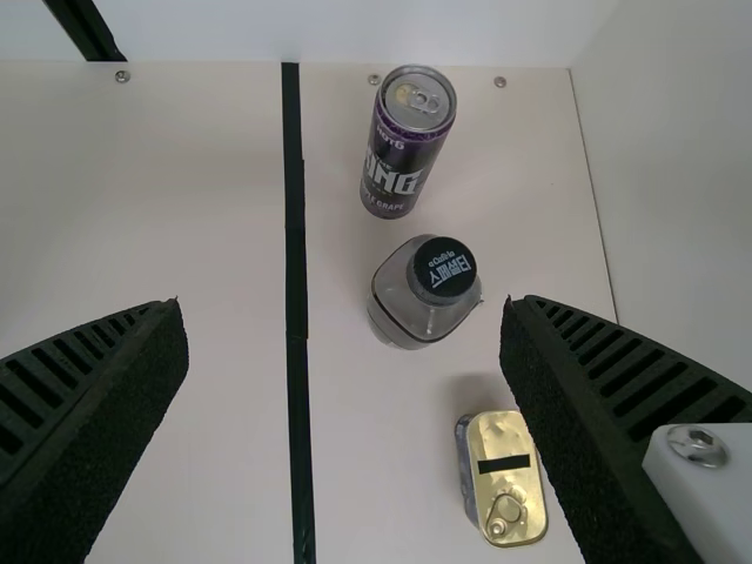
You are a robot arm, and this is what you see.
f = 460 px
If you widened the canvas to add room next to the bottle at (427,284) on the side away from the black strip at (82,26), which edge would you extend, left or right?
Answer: right
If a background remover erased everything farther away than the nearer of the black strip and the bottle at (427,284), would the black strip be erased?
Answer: yes
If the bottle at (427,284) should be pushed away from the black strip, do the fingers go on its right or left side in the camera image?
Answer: left
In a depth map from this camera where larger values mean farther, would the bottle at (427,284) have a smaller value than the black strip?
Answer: yes
